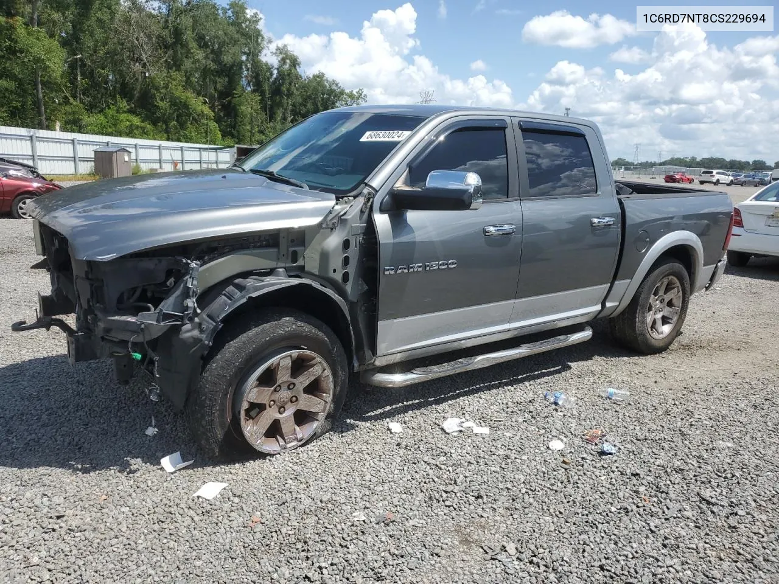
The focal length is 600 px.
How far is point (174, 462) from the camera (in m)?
3.38
